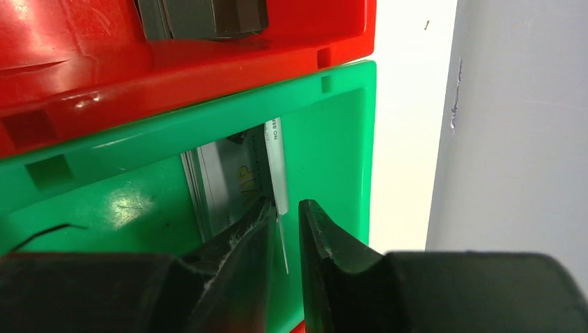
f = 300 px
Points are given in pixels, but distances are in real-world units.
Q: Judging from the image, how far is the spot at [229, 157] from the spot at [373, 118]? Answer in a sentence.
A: As the crow flies, the spot at [229, 157] to the spot at [373, 118] is 8 centimeters.
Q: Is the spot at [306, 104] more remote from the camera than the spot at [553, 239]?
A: no
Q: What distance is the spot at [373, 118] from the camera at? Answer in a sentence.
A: The distance from the camera to the spot at [373, 118] comes out to 14 centimeters.
